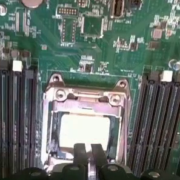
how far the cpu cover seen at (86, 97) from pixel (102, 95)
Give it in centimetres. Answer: approx 1.3 cm
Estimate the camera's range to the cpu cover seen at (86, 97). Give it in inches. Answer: 7.9 in from the camera.
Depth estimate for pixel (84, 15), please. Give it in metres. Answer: It's roughly 0.184 m from the lens.
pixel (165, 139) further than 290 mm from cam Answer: no
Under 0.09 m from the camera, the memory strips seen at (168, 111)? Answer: no
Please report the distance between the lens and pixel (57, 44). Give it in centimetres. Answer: I'd estimate 19.1 cm.
